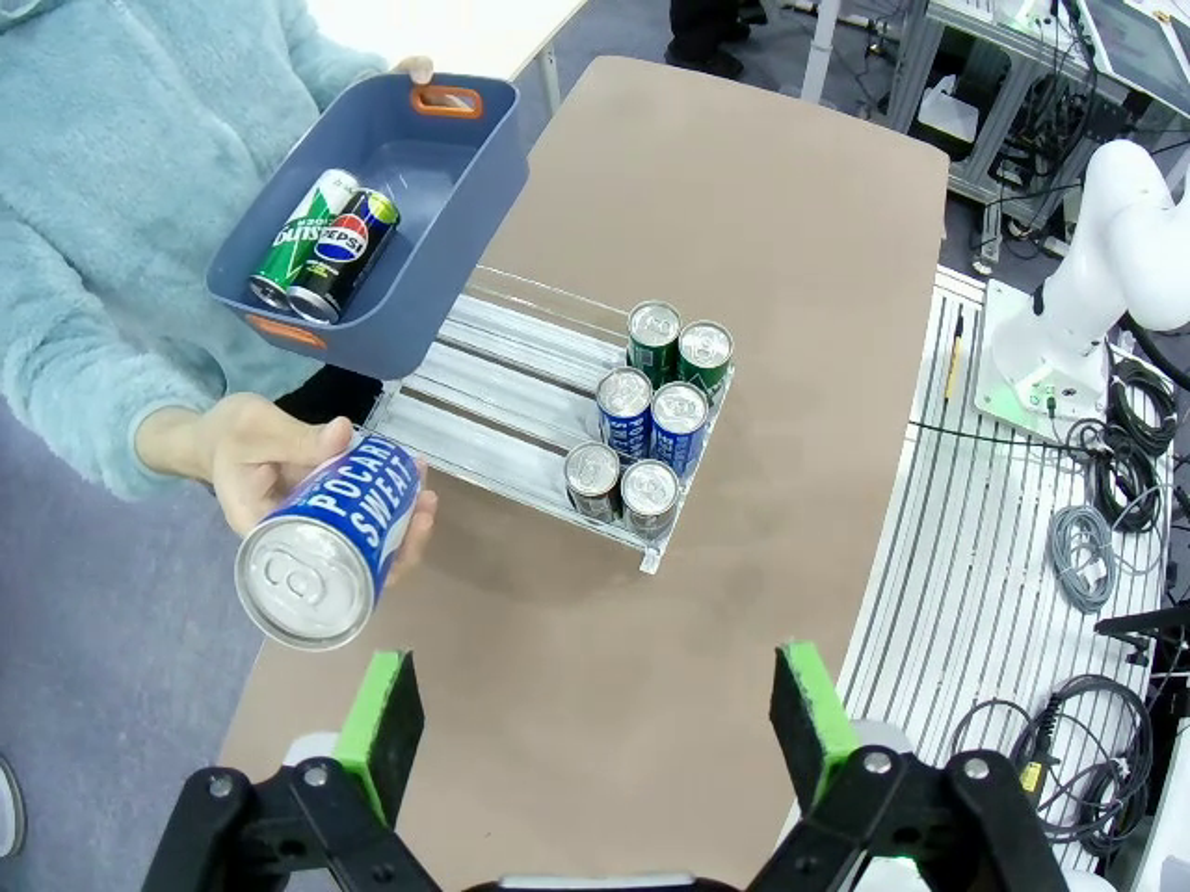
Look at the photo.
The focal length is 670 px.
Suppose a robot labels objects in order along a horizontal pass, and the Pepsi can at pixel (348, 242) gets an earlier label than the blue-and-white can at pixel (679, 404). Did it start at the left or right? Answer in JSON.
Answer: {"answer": "left"}
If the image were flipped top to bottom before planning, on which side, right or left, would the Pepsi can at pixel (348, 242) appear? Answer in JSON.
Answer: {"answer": "left"}
